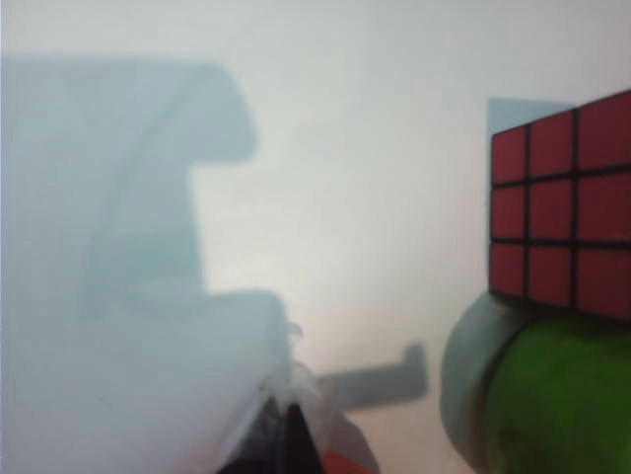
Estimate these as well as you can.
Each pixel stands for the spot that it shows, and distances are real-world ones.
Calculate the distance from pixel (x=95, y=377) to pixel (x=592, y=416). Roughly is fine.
13 centimetres
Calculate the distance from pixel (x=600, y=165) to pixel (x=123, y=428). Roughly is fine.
15 centimetres
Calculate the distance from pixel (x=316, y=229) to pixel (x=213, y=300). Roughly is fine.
4 centimetres
